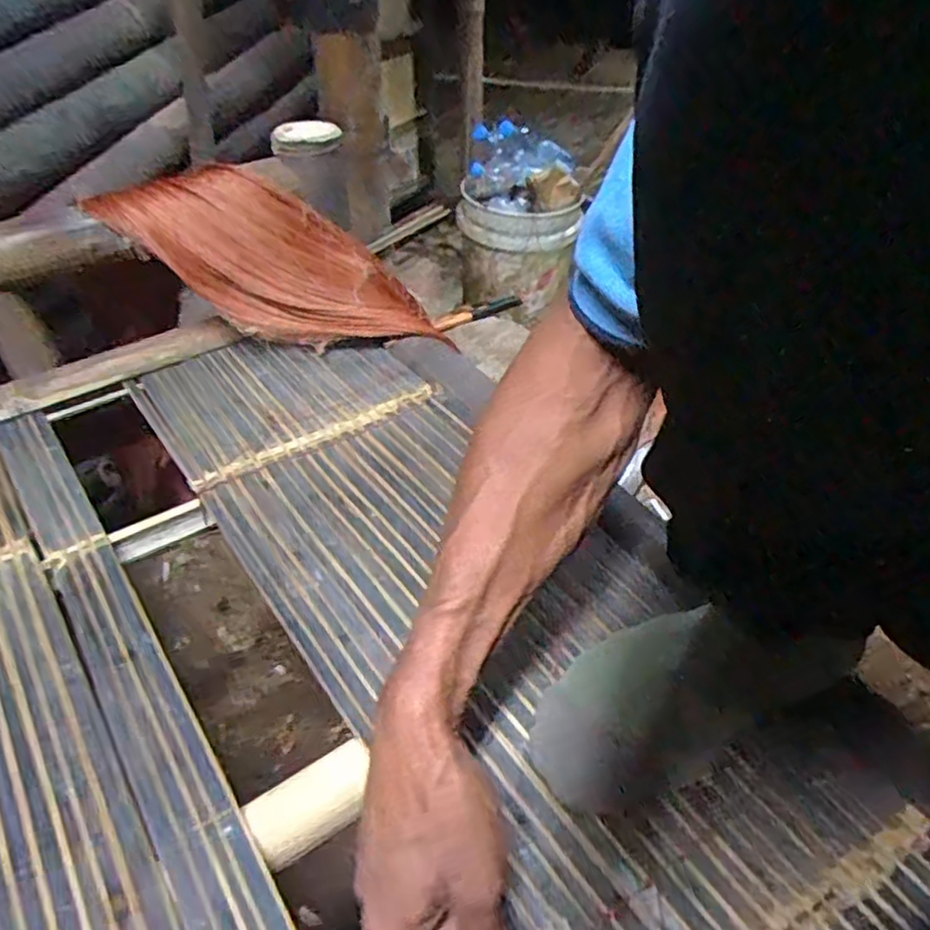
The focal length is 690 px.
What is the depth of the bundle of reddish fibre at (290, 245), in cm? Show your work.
Edges: (81, 203), (452, 345)
True span ≈ 41.9 cm
Span in the image = √((452 - 81)² + (345 - 203)²) = 397 px
Distance = focal length × true span / span in the image = 690 × 41.9 / 397 = 72.8 cm
